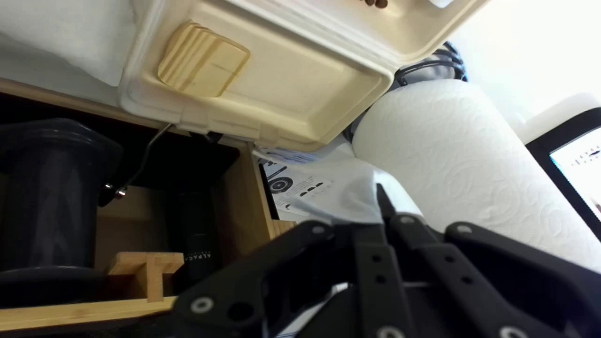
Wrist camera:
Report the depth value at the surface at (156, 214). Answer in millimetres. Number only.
401
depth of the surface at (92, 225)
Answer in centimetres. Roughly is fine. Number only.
28
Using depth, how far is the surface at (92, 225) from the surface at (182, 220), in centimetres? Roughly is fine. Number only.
9
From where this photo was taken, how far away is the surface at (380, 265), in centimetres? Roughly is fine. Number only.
9
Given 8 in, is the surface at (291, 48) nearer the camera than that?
No
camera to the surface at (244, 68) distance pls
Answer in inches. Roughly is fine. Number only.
13
